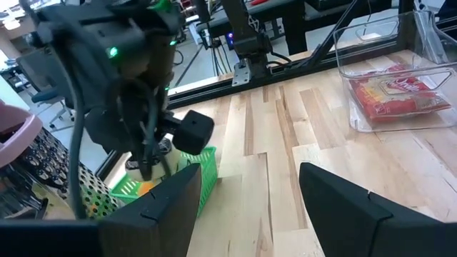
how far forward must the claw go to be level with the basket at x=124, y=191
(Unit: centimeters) Something like 21.8cm.
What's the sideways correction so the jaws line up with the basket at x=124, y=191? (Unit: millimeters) 182mm left, approximately.
